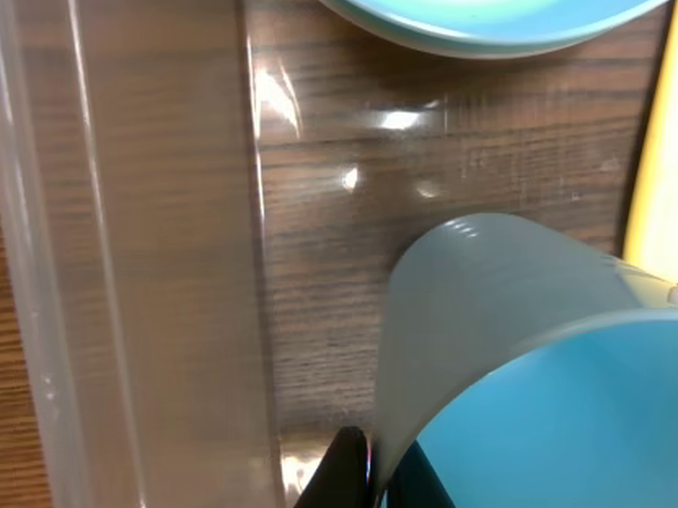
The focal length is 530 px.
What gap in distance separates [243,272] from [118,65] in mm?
73

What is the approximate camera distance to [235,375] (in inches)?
7.20

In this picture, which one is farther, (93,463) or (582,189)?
(93,463)

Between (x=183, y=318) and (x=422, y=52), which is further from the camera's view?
(x=183, y=318)

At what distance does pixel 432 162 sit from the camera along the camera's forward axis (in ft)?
0.543

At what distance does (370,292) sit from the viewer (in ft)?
0.572

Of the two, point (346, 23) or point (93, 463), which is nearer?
point (346, 23)

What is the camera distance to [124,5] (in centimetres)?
16.3

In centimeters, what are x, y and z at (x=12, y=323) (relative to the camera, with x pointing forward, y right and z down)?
(18.5, -10.9, 2.3)

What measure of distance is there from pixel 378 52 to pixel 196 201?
0.073 m

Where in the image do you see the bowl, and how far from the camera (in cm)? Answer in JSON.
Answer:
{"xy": [509, 10], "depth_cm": 13.9}

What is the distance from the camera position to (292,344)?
179 mm

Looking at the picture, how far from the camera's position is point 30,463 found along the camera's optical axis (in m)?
0.194

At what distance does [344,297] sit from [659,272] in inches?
3.95

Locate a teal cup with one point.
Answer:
(623, 409)

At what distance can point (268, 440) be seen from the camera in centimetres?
18.7

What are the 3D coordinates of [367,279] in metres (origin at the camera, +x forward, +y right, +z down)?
(0.174, 0.010, 0.008)

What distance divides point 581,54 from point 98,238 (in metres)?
0.163

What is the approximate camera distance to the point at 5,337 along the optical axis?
0.186 m
